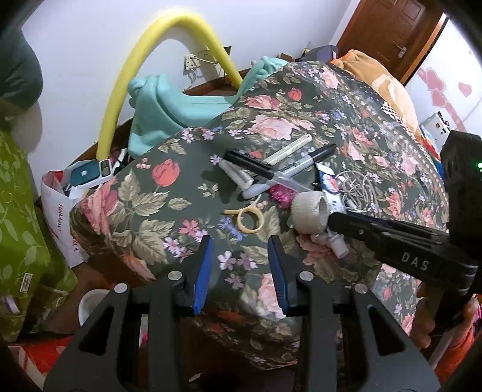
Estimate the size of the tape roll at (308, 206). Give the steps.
Physical span ≈ 3.8 cm
Edges: (308, 191), (310, 233)
Span in pixels = √((310 - 308)² + (233 - 191)²) = 42 px
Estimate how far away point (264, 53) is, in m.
1.057
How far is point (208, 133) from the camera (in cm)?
18.4
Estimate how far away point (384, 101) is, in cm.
33.5
